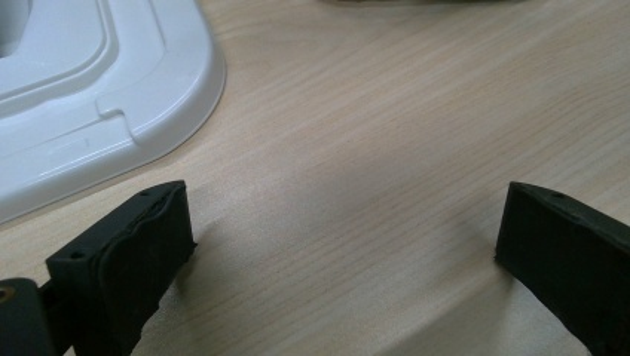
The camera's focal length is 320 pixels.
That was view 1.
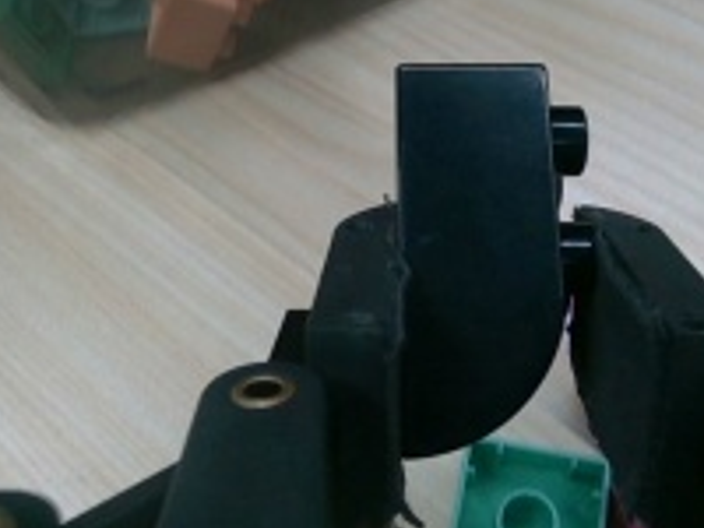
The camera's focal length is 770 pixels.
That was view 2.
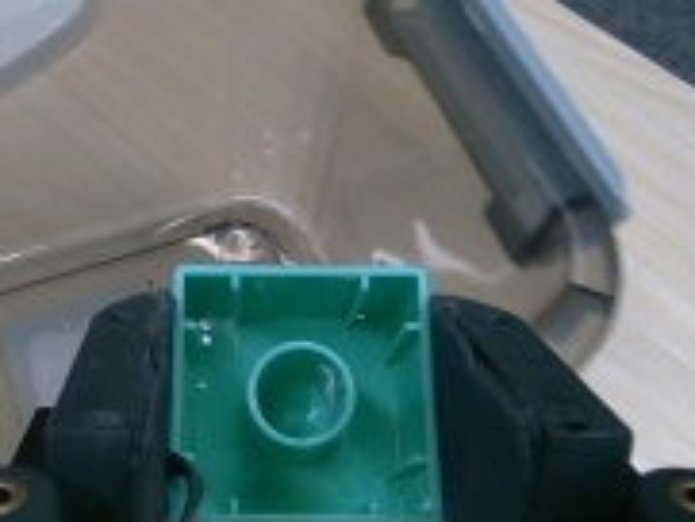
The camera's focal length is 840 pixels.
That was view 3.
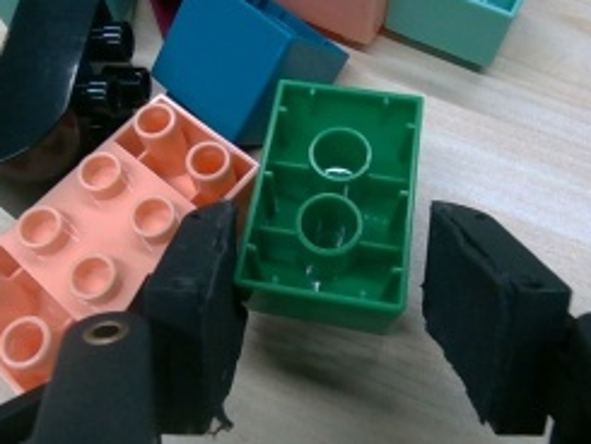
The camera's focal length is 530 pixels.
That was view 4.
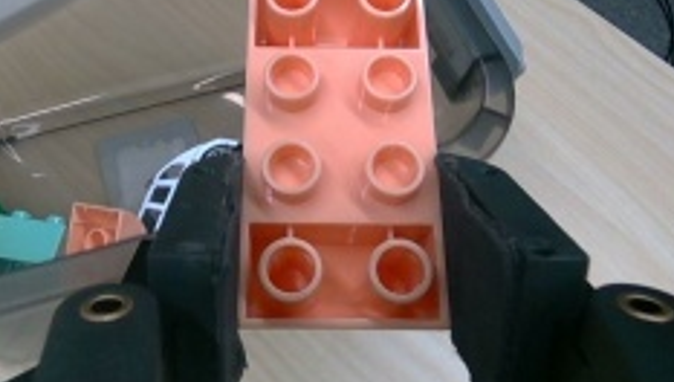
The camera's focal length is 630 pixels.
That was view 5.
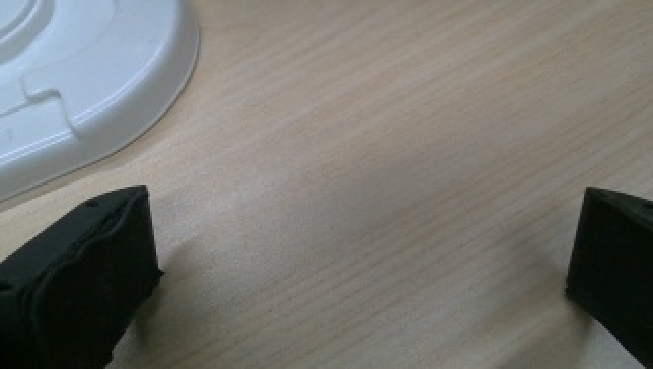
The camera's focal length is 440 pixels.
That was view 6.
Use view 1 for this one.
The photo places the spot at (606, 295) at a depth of six centimetres.
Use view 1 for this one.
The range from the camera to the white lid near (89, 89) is twelve centimetres.
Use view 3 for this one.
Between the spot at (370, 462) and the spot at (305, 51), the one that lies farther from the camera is the spot at (305, 51).
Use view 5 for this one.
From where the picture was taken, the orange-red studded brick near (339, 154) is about twelve centimetres away.
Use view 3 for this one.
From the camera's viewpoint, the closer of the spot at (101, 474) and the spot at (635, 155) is the spot at (101, 474).
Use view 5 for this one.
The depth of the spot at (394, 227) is eleven centimetres.
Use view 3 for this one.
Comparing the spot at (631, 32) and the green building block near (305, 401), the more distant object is the spot at (631, 32).
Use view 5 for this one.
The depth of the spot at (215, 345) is eight centimetres.
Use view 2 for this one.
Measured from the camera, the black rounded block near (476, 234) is nine centimetres away.
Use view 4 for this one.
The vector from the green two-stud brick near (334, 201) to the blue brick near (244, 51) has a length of five centimetres.
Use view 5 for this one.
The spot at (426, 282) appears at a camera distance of ten centimetres.
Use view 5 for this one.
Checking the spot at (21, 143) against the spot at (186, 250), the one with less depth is the spot at (186, 250).
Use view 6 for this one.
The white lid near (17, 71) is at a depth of eleven centimetres.
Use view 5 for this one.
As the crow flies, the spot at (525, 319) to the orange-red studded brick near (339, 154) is five centimetres.
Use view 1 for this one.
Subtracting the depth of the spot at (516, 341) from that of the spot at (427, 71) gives four centimetres.
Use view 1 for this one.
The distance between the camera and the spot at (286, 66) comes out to thirteen centimetres.
